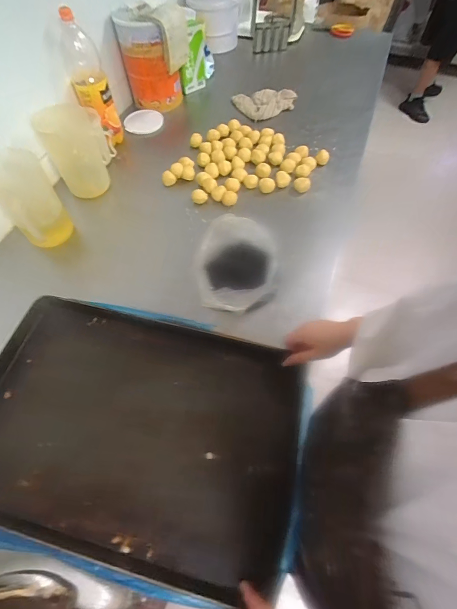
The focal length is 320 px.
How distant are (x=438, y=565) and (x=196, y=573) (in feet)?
1.353

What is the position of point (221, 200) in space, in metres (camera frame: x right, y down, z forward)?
(-0.019, -0.292, 0.887)

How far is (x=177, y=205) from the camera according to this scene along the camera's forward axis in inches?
40.67

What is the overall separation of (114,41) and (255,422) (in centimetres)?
118.0

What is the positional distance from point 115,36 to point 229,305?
94.7 centimetres

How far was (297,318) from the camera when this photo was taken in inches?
27.60

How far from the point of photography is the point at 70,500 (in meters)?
0.528

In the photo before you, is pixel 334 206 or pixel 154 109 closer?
pixel 334 206

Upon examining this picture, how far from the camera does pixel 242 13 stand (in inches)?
52.57

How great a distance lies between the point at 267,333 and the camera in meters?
0.679

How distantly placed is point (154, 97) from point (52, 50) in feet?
1.146

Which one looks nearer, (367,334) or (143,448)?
(367,334)

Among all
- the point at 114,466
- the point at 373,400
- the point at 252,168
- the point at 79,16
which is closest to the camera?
the point at 373,400

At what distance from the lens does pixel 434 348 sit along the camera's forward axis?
0.335 meters

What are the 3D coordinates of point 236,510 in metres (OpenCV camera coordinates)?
(0.013, 0.339, 0.522)

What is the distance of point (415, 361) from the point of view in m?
0.346

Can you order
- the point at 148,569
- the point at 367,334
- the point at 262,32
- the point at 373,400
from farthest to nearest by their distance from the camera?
the point at 262,32 > the point at 148,569 > the point at 367,334 > the point at 373,400

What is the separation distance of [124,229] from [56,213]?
10.69 inches

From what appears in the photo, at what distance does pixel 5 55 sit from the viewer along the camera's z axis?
78.0 cm

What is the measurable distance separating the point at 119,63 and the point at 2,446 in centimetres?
114.9

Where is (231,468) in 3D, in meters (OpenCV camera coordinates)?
(0.005, 0.288, 0.556)

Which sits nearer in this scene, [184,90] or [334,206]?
[334,206]

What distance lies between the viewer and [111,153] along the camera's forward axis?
95.0cm
